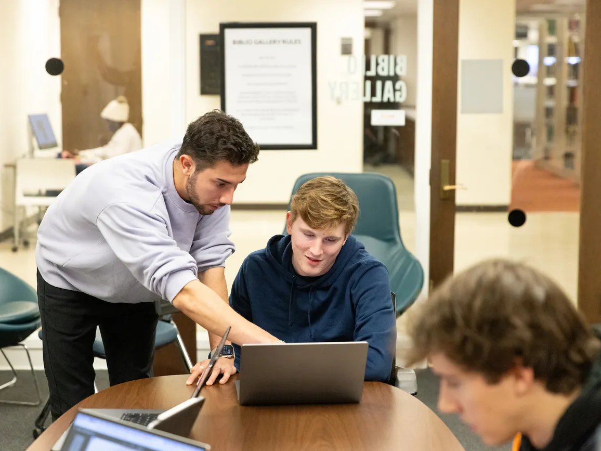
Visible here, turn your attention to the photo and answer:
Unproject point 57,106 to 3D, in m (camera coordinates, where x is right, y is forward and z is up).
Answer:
(-1.39, 4.00, 0.68)

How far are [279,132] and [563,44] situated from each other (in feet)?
5.65

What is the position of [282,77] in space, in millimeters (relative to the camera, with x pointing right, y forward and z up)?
(-103, 4054, 851)

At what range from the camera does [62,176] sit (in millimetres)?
4028

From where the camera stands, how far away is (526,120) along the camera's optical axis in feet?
13.6

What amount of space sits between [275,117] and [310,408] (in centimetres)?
259

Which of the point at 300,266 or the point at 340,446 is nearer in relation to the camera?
the point at 340,446

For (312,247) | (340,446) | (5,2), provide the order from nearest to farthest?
(340,446) < (312,247) < (5,2)

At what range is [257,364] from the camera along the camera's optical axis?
1.62 metres

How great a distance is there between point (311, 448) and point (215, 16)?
10.0 feet

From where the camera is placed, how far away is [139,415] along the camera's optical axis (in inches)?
63.3

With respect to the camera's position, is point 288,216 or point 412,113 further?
point 412,113

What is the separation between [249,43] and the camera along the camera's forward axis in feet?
13.2

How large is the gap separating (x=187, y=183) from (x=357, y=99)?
7.06 ft

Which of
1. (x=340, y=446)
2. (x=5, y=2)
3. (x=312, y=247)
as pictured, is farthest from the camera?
(x=5, y=2)

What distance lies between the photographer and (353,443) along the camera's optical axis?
5.05ft

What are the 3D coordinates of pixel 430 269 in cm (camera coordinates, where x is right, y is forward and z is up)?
(76, 414, -26)

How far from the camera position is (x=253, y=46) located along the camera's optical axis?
403 centimetres

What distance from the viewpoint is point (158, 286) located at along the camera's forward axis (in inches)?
74.5

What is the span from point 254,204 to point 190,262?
2.28m

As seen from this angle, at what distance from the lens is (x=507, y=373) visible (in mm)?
962

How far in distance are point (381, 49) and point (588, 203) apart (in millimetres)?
1513
